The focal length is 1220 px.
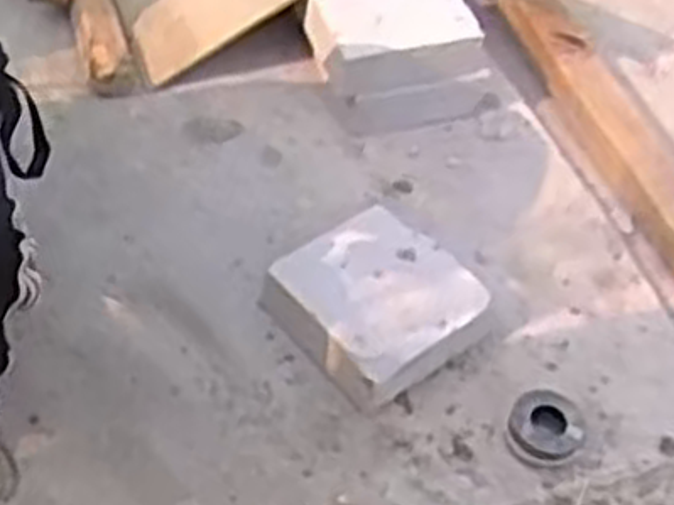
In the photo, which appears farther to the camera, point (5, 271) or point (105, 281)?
point (105, 281)

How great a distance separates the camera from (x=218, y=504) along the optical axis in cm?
137.7

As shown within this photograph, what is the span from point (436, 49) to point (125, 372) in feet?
2.085

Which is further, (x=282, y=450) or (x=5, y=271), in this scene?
(x=282, y=450)

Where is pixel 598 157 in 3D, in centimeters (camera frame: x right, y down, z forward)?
(37.8, -13.8, 181.7)

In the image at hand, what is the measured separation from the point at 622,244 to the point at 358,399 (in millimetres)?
473

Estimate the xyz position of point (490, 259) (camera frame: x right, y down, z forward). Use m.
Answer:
(0.205, 0.009, 1.668)

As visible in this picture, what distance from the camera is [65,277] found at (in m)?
1.566

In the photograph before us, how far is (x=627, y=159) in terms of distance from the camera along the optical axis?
1.804 meters

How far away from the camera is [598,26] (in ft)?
6.791

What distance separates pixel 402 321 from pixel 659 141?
628 millimetres

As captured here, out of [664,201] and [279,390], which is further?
[664,201]

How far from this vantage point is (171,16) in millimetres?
1860

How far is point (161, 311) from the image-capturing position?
1558 millimetres

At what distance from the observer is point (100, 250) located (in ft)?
5.260

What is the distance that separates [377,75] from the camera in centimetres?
175.1

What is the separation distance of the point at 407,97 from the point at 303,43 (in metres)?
0.209

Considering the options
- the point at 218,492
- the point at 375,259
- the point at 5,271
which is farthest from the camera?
the point at 375,259

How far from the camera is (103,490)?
1.372m

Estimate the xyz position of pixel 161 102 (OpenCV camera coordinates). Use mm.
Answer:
(-261, -224, 1803)

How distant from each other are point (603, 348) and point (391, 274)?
0.974ft

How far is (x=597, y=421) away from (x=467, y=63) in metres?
0.549

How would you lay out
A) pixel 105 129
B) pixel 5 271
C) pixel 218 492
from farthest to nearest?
1. pixel 105 129
2. pixel 218 492
3. pixel 5 271
